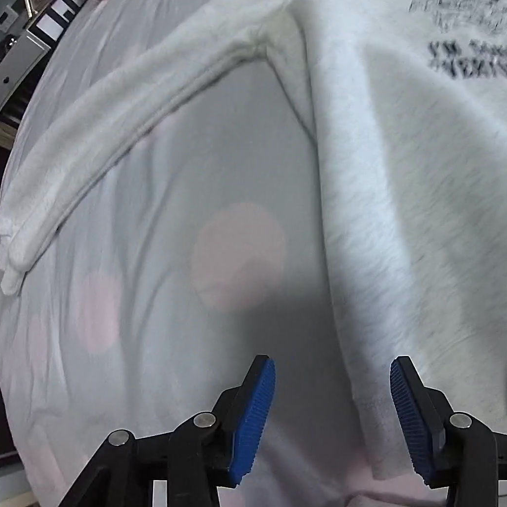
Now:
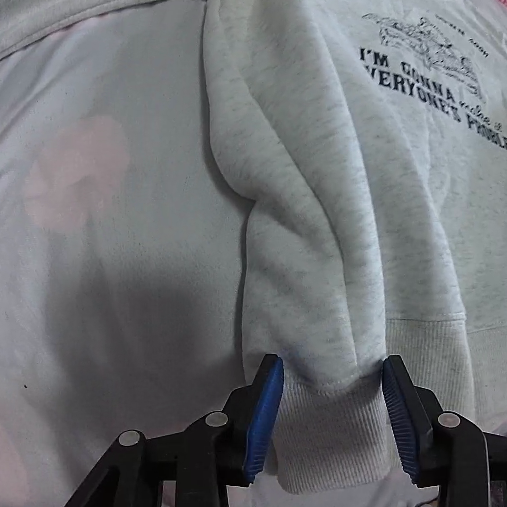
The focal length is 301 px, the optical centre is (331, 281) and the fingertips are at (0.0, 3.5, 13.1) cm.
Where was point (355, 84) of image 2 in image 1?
[441, 91]
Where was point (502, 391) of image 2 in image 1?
out of view
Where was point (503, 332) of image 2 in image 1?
out of view
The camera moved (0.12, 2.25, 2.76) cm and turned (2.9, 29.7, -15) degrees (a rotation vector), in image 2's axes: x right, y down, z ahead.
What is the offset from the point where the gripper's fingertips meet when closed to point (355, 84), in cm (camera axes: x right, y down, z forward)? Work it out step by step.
Same point in image 1: (441, 91)
Lens distortion: too large to triangulate
Depth ≈ 14.3 cm
Right of the camera ≈ 1.4 cm
Down from the camera ≈ -11.2 cm
From the fingertips = (right, down, depth) - fingertips = (1.4, -11.2, 14.3) - (0.0, 3.5, 13.1) = (1.4, -14.7, 1.2) cm
Between the fingers? no
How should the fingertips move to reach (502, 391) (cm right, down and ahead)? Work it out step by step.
Same point in image 1: out of view, so can't triangulate
Depth ≈ 17.7 cm
Right of the camera ≈ 12.1 cm
Down from the camera ≈ 7.8 cm
From the fingertips = (right, down, depth) - fingertips = (12.1, 7.8, 17.7) - (0.0, 3.5, 13.1) = (12.1, 4.3, 4.6) cm
Between the fingers? no
